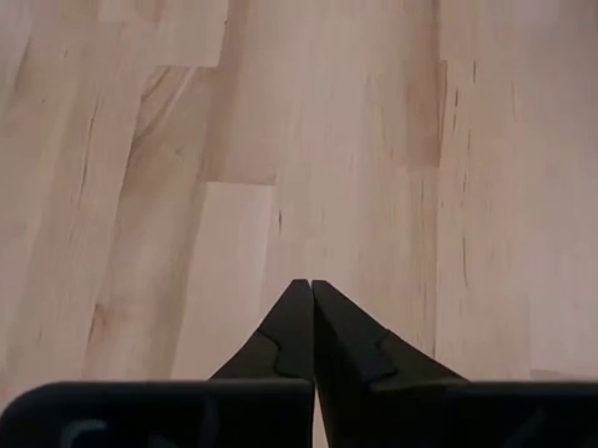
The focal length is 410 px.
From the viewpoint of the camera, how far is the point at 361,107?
0.25 m

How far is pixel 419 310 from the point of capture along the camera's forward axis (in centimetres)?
21.6

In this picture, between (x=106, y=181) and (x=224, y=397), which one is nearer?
(x=224, y=397)

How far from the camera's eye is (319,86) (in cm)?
25.4

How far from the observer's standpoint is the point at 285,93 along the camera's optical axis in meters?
0.25

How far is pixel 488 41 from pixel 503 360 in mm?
191

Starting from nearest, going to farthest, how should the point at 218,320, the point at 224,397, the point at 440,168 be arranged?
the point at 224,397, the point at 218,320, the point at 440,168

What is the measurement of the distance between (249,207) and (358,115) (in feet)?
0.28

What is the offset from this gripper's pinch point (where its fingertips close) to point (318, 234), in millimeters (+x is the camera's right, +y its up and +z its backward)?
(6, 13, -119)

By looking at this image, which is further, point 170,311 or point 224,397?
point 170,311

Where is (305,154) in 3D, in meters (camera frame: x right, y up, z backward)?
(0.004, 0.041, -0.242)

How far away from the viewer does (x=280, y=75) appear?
0.26 m

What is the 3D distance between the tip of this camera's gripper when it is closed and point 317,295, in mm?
14

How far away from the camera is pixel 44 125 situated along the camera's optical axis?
0.25m

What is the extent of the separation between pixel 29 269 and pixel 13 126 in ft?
0.32

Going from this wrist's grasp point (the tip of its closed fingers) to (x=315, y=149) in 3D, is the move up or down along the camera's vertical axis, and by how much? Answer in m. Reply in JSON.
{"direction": "up", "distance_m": 0.063}

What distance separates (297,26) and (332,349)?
0.24 meters

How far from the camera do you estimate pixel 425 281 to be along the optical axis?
220 mm

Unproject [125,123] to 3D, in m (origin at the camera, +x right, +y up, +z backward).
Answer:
(-0.110, 0.064, -0.251)

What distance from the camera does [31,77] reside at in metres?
0.26

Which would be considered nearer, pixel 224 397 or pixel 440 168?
pixel 224 397

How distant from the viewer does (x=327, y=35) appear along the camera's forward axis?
265mm

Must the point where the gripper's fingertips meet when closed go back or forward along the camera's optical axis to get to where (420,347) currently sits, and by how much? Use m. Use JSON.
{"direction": "forward", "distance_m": 0.102}

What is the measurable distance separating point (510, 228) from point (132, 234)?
212 mm

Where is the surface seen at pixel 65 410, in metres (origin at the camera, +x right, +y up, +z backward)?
(-0.021, -0.016, -0.034)

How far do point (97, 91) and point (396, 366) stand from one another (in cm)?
26.8

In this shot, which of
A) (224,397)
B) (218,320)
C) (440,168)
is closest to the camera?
(224,397)
